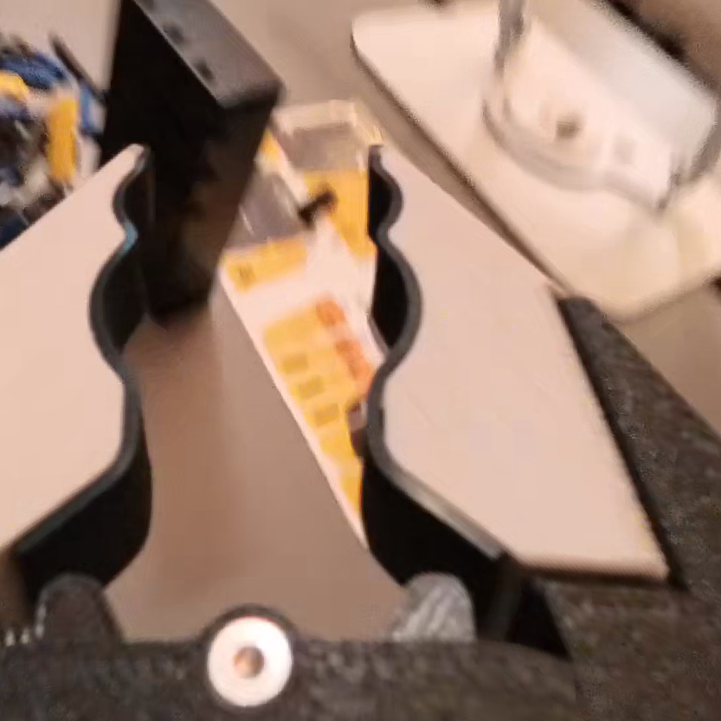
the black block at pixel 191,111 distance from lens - 178 mm
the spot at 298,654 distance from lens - 58 mm
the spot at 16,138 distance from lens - 254 mm
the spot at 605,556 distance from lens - 72 mm
